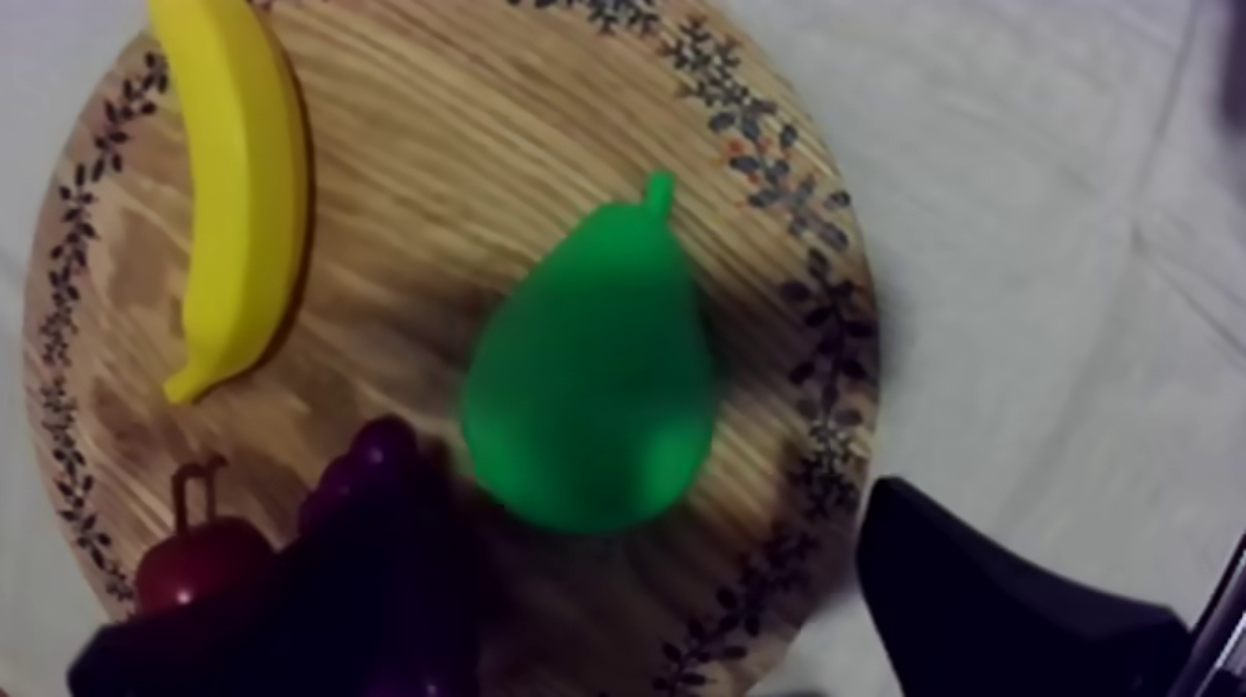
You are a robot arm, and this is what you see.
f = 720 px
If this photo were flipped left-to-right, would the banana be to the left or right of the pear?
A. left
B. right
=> B.
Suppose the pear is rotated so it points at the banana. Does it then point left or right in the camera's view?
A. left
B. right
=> A.
